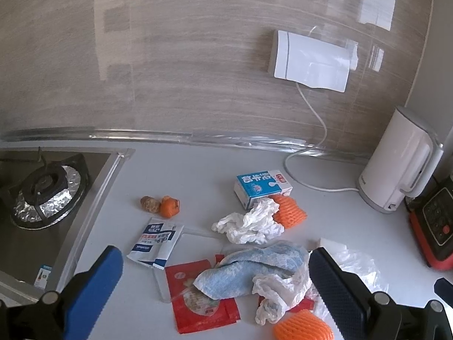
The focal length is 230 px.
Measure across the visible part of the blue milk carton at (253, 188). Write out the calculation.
Actual size ≈ 11.5 cm
Edges: (236, 195), (285, 177)
Size in the image = √((285 − 236)² + (195 − 177)²) = 52 px
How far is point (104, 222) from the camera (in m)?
0.409
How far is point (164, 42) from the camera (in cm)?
44.0
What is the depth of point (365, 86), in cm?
47.9
